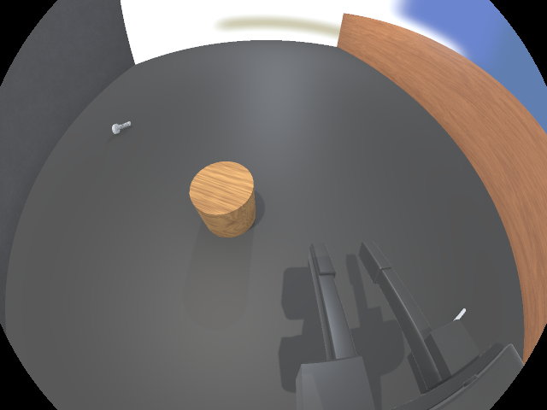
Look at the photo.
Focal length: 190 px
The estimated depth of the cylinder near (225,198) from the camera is 0.13m.
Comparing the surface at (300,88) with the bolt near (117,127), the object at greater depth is the surface at (300,88).
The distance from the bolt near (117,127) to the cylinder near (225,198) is 0.30m.
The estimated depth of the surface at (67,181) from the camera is 0.18m.
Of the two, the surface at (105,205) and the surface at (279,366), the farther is the surface at (105,205).
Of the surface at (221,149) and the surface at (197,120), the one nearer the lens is the surface at (221,149).
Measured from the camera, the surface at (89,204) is 0.16m away.
